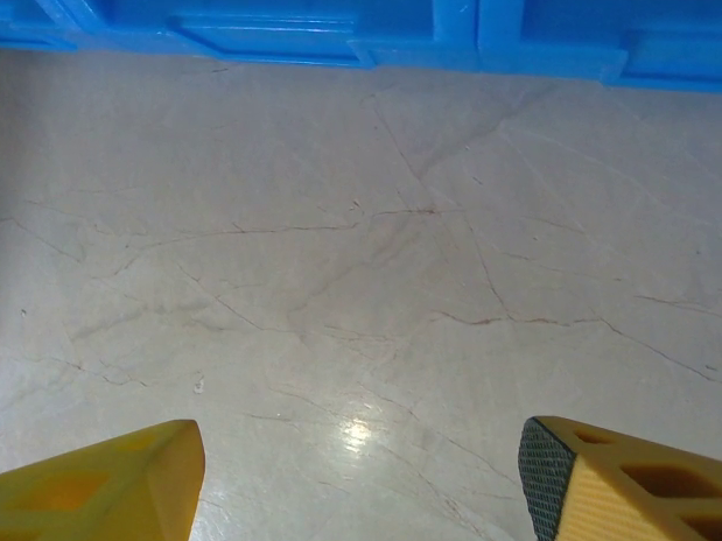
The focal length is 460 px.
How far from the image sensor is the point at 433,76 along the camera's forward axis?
195mm

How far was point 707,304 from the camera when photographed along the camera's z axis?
17.5 cm

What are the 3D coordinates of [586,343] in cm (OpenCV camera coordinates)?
(9.3, 3.0, 19.0)

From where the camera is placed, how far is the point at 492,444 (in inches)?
8.19

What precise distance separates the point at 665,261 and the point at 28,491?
0.669 ft

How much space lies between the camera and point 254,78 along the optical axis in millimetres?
220

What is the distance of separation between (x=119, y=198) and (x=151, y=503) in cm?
22.3

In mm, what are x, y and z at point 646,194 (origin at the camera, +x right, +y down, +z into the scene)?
(110, -29, 177)

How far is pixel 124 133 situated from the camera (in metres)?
0.247

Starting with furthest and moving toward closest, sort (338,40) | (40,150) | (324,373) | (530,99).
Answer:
(40,150), (324,373), (530,99), (338,40)

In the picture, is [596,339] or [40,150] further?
[40,150]

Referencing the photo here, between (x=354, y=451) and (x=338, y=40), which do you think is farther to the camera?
(x=354, y=451)

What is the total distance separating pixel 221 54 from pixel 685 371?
0.227m

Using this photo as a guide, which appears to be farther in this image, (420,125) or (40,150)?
(40,150)

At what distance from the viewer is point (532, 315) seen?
19.5cm

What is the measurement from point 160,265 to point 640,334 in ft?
0.771

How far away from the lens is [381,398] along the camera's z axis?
22.2 cm

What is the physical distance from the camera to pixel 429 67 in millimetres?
167

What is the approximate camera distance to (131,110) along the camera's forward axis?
24.4cm

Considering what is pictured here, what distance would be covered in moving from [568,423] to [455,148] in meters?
0.137

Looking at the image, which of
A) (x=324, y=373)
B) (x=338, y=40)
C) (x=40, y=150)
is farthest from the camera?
(x=40, y=150)

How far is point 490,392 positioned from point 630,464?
138 mm

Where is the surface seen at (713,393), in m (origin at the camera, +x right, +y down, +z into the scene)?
(0.137, 0.048, 0.179)
